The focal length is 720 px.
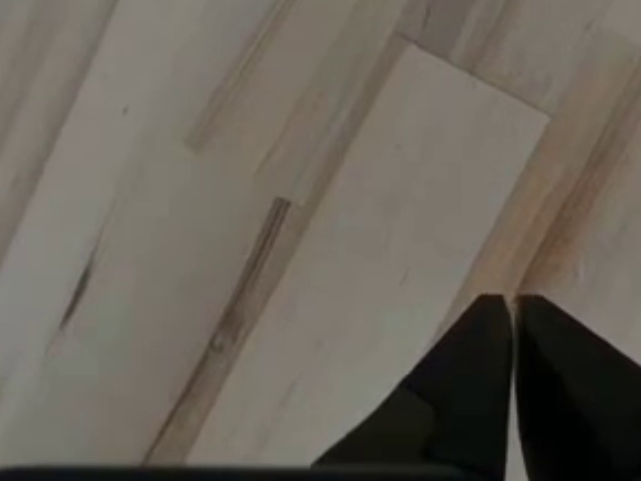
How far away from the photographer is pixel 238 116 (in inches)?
7.53

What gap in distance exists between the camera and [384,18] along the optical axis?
179 mm

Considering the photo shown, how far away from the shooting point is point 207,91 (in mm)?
192

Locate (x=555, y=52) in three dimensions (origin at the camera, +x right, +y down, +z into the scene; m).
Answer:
(0.058, -0.047, 0.170)

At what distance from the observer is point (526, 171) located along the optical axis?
0.578 feet

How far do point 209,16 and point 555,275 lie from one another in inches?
4.36

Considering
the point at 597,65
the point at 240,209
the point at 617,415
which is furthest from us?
the point at 240,209

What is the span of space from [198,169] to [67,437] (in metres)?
0.08

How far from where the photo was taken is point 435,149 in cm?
18.1

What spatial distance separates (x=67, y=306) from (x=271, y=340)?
0.06 m

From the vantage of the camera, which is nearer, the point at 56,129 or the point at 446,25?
the point at 446,25

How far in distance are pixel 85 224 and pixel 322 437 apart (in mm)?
85

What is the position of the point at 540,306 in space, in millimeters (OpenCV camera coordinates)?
(30, 9, 96)

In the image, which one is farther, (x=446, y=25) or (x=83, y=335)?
(x=83, y=335)

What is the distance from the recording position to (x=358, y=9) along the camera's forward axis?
0.18 meters

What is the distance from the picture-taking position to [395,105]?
182 mm

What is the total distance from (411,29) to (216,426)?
11.8 centimetres

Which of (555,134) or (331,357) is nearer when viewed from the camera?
(555,134)

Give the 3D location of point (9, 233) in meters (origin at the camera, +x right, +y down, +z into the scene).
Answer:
(-0.081, -0.002, 0.210)

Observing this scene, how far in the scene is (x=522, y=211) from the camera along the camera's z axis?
0.583 feet

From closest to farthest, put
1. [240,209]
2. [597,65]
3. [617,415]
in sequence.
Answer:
1. [617,415]
2. [597,65]
3. [240,209]

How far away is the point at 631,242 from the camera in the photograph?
172 millimetres

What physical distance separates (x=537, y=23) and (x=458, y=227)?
0.06 m
